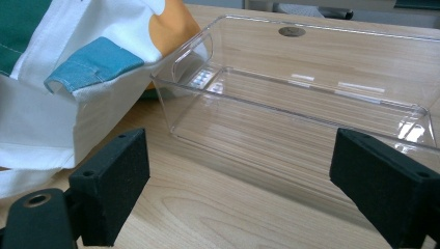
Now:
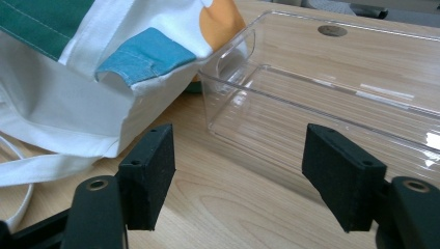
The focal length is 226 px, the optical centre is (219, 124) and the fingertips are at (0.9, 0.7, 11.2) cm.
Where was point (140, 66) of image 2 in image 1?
[83, 73]
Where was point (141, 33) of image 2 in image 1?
[91, 43]
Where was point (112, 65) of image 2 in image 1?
[55, 74]
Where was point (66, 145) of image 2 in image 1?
[25, 160]
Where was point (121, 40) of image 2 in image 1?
[72, 51]
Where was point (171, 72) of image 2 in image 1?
[118, 77]
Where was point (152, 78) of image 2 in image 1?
[95, 84]
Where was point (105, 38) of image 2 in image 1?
[56, 51]
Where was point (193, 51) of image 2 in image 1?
[141, 56]
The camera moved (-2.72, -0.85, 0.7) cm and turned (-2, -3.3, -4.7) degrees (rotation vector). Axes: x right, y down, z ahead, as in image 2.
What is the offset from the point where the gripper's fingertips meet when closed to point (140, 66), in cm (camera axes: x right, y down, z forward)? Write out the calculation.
In image 1: (83, 73)
Lens distortion: small
Corrected for the turn = (83, 73) rotated by (2, 3.3, 4.7) degrees = (104, 56)
Disparity in x = 104 - 140 = -36 px
Pixels from centre = 104 - 219 = -115 px
Depth = (focal length · move right - pixels from centre · move ahead) / disparity = (226 · (-2.72) - (-115) · 0.7) / (-36) = (-614.72 - (-80.5)) / (-36) = -534.22 / (-36) = 14.8 cm
Right of the camera = (x - centre x) · depth / focal length = (140 - 219) · 14.8 / 226 = -5.2 cm
Down from the camera = (y - centre y) · depth / focal length = (66 - 124) · 14.8 / 226 = -3.8 cm
From the fingertips = (right, down, depth) - fingertips = (-5.2, -3.8, 14.8) - (0.9, 0.7, 11.2) = (-6.1, -4.5, 3.6) cm
Between the fingers? no
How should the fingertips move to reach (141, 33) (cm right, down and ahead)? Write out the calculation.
In image 1: (91, 43)
Lens distortion: small
Corrected for the turn = (91, 43) rotated by (2, 3.3, 4.7) degrees = (113, 27)
Disparity in x = 113 - 141 = -28 px
Pixels from centre = 113 - 219 = -106 px
Depth = (focal length · move right - pixels from centre · move ahead) / disparity = (226 · (-2.72) - (-106) · 0.7) / (-28) = (-614.72 - (-74.2)) / (-28) = -540.52 / (-28) = 19.3 cm
Right of the camera = (x - centre x) · depth / focal length = (141 - 219) · 19.3 / 226 = -6.7 cm
Down from the camera = (y - centre y) · depth / focal length = (33 - 124) · 19.3 / 226 = -7.8 cm
From the fingertips = (right, down, depth) - fingertips = (-6.7, -7.8, 19.3) - (0.9, 0.7, 11.2) = (-7.6, -8.5, 8.1) cm
Between the fingers? no
